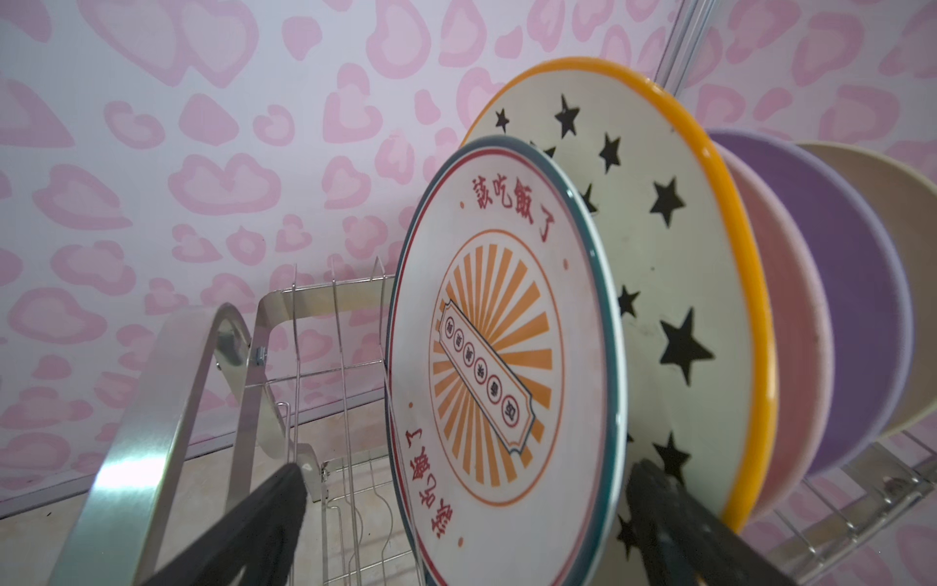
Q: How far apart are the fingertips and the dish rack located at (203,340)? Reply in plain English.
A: 0.137 m in a straight line.
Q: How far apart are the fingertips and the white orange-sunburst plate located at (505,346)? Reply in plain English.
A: 0.056 m in a straight line.
